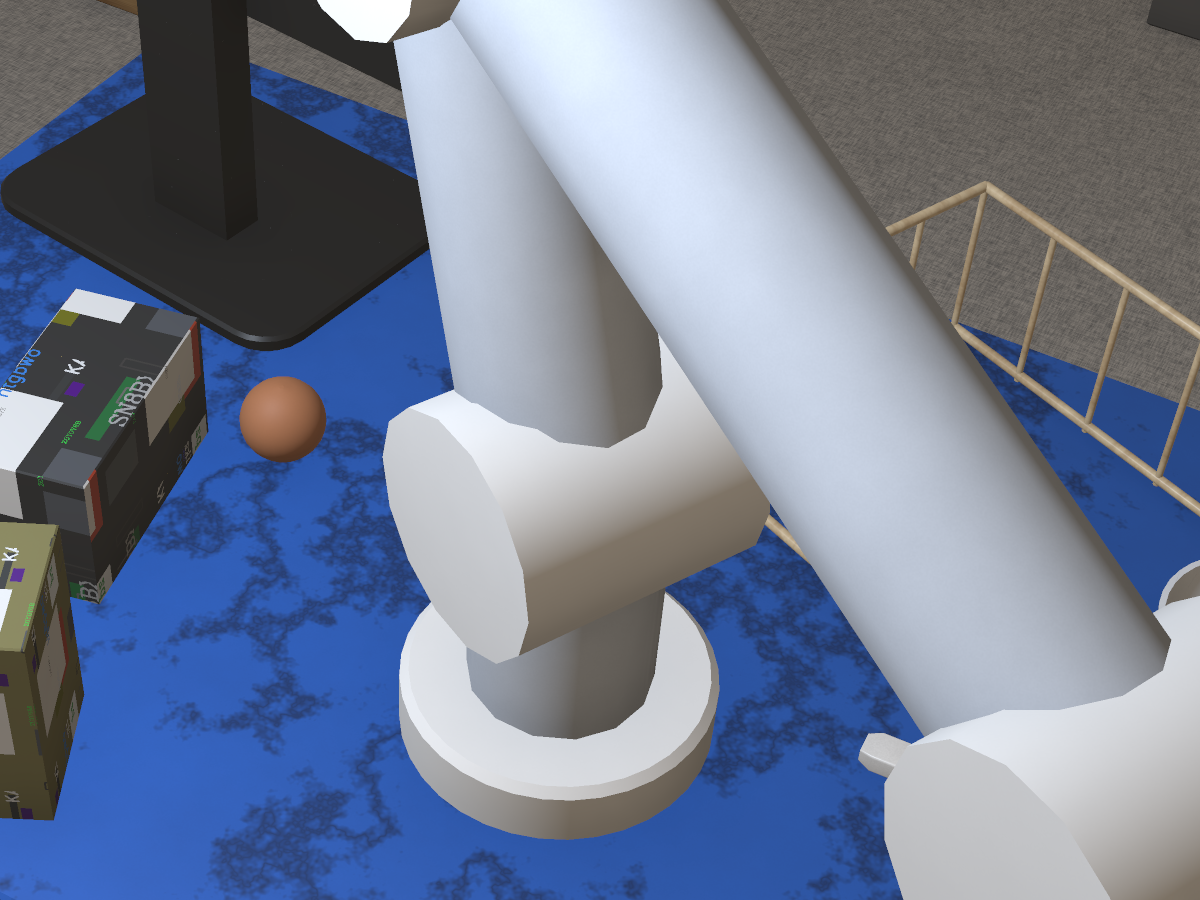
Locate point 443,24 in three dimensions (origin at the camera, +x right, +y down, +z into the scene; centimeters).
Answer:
(-5.4, -14.8, 74.7)

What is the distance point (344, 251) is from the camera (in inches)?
46.92

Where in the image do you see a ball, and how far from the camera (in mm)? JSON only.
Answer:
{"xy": [282, 419], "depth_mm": 1050}

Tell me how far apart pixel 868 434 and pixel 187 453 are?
0.50 meters

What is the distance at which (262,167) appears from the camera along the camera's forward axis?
124.4 cm

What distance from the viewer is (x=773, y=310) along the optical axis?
0.68 meters

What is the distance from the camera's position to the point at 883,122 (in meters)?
2.47

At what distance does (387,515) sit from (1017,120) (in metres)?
1.60

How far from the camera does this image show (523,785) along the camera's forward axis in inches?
35.36

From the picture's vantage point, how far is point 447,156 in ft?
2.54

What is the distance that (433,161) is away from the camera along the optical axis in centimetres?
78.1

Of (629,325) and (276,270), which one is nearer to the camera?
(629,325)

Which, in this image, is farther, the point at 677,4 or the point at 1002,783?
the point at 677,4

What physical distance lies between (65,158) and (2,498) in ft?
1.08

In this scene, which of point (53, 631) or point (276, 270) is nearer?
point (53, 631)

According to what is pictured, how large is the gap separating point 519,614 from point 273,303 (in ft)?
1.29

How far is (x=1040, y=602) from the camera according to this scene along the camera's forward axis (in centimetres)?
65.2

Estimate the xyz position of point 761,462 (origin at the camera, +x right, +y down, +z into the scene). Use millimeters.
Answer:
(52, 4, 692)
